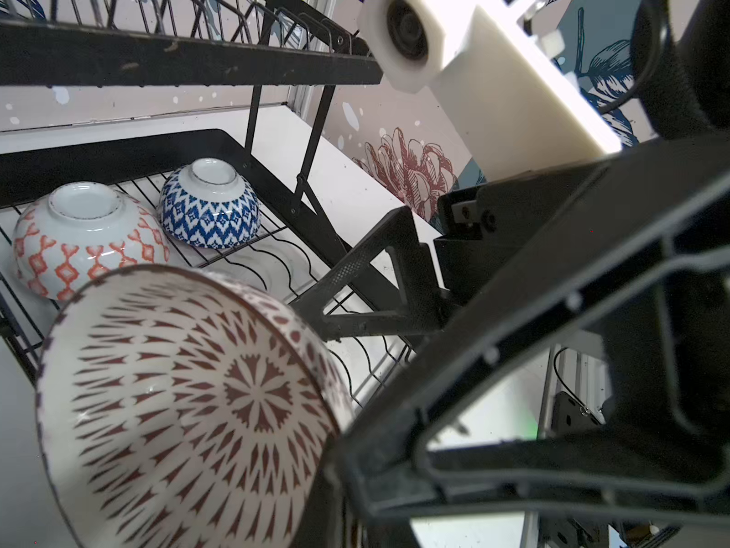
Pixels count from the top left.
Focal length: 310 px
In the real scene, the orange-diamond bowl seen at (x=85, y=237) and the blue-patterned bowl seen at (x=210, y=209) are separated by 110 mm, point to point.
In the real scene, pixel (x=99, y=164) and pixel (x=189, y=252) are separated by 136 mm, point to point.
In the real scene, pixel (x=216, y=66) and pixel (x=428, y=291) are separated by 153 mm, point to point.
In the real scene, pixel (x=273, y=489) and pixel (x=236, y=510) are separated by 16 mm, point to point.
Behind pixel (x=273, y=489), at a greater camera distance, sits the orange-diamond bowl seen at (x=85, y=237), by 119 mm.
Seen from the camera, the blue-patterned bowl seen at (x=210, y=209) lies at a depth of 322 mm.
